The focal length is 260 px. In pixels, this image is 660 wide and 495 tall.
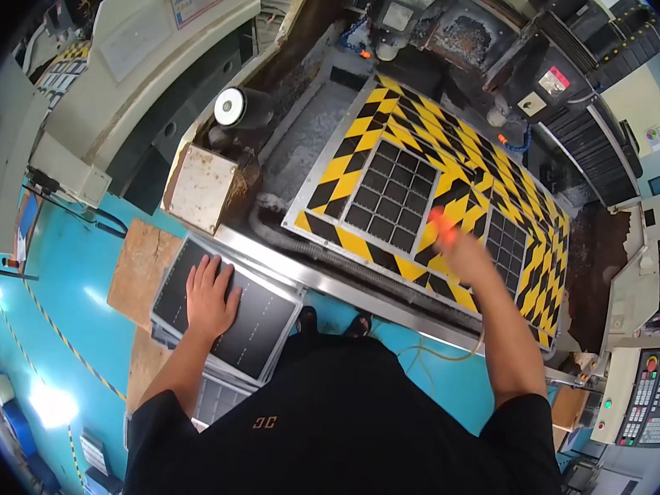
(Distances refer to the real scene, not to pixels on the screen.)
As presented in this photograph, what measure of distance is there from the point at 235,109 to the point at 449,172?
57.1 centimetres

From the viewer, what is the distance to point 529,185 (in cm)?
70.5

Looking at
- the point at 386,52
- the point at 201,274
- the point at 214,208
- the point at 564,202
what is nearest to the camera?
the point at 214,208

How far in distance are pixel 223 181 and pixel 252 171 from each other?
0.12 m

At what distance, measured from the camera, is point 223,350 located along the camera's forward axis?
1.453ft

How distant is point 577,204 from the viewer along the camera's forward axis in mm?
827

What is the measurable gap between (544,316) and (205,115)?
1.09 metres

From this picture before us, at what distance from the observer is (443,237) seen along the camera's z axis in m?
0.45

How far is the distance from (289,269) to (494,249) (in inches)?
22.31

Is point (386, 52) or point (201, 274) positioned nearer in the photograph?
point (201, 274)

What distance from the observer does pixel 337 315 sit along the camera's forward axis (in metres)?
1.31

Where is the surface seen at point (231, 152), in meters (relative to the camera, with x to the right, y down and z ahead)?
(-0.198, -0.188, 0.454)

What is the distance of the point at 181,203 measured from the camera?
0.39 metres

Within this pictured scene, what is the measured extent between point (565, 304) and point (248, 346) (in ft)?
4.04

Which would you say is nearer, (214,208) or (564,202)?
(214,208)

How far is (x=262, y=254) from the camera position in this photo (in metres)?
0.42

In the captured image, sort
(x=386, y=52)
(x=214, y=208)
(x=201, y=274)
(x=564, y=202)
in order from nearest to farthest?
(x=214, y=208), (x=201, y=274), (x=386, y=52), (x=564, y=202)

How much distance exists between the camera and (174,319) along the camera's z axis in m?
0.43

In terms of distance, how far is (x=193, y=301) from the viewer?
0.41 metres

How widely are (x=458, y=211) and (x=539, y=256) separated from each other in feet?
1.27

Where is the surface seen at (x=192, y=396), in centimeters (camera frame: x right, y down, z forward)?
(-23.0, 24.0, 32.0)

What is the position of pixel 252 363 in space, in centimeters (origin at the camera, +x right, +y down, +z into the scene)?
(-15.5, 22.4, 44.5)

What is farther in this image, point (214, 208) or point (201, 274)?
point (201, 274)
